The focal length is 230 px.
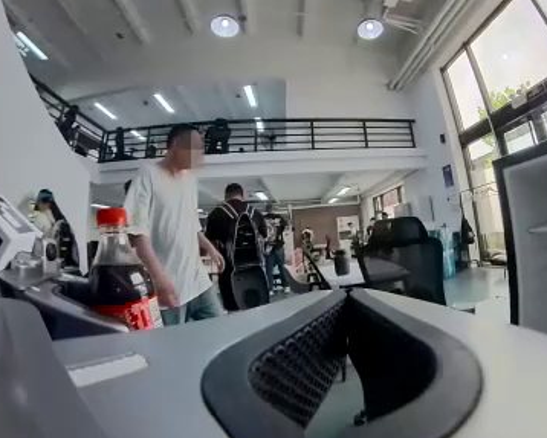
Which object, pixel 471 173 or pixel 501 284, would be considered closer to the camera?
pixel 501 284

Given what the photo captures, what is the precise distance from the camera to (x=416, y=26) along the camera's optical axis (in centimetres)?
312.4

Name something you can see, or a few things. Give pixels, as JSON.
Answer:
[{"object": "bottle", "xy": [126, 278]}]

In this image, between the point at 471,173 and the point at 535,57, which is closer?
the point at 535,57

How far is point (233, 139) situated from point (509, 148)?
223.71 inches

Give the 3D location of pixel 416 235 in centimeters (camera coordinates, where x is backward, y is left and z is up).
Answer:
(-118.8, -82.0, -12.6)

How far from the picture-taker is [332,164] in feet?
15.97

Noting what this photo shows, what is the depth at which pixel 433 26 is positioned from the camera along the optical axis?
266.7cm

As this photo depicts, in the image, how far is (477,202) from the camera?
3.20 metres

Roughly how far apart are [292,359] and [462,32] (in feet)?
17.50

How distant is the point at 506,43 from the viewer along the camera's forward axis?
5.686ft

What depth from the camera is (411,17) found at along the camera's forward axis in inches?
122.59

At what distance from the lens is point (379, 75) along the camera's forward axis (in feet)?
15.24

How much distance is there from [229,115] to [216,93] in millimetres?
705

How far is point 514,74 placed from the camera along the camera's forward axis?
1808 mm

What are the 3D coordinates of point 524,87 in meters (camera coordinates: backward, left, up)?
(-1.704, -3.599, 1.868)

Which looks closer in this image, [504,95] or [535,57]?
[535,57]

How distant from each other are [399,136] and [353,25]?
9.454ft
